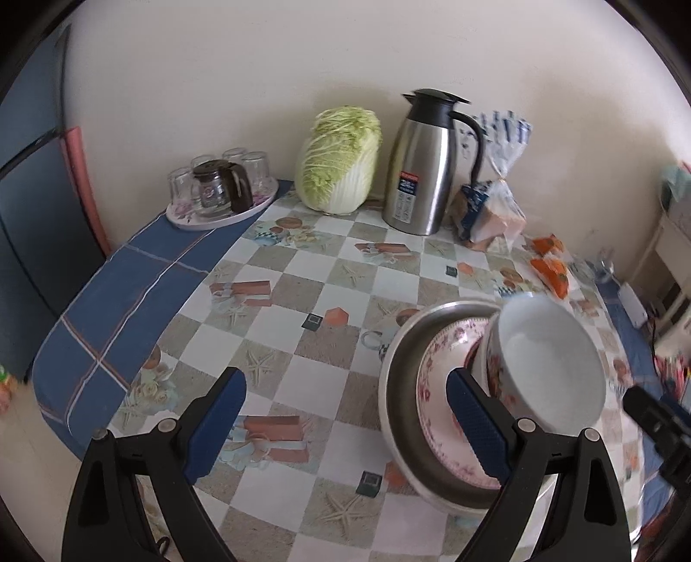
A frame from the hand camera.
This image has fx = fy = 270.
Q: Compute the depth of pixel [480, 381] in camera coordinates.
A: Maybe 0.152 m.
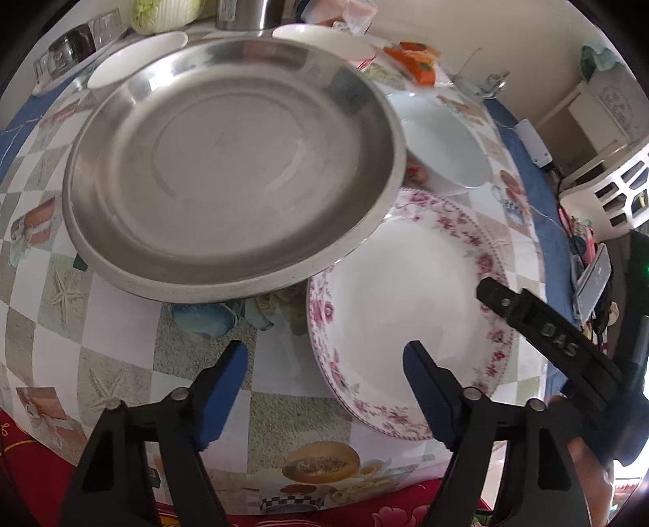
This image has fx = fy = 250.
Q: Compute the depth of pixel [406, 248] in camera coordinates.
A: Maybe 0.186 m.
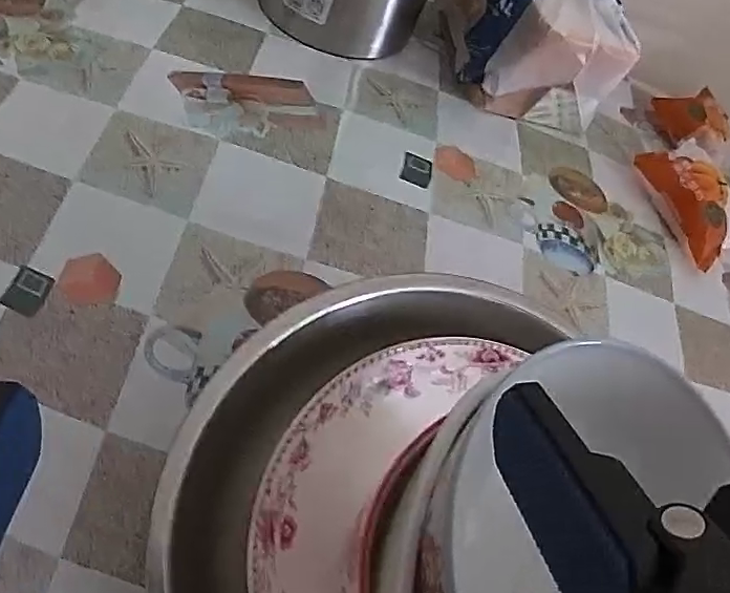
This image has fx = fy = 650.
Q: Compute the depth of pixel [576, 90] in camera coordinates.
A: Maybe 0.434 m.
